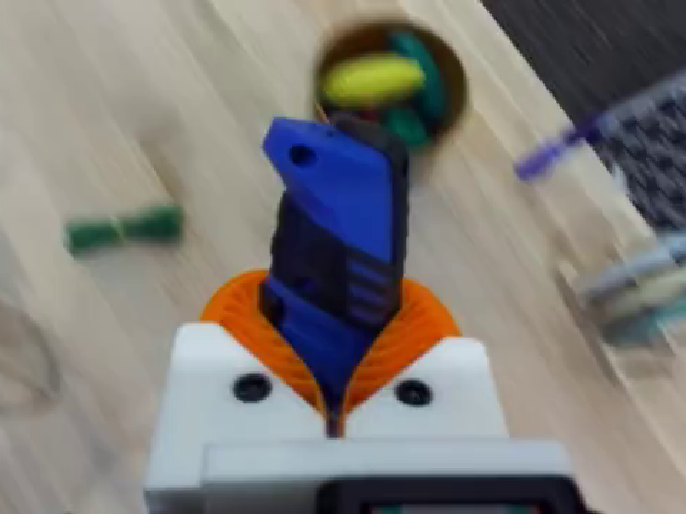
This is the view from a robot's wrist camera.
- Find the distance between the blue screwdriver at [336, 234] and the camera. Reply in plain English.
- Somewhere near 15.7 centimeters.
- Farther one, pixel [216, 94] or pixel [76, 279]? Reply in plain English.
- Looks like pixel [216, 94].
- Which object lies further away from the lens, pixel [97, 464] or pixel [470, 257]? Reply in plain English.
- Pixel [470, 257].
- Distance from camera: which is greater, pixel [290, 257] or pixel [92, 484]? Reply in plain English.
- It's pixel [92, 484].
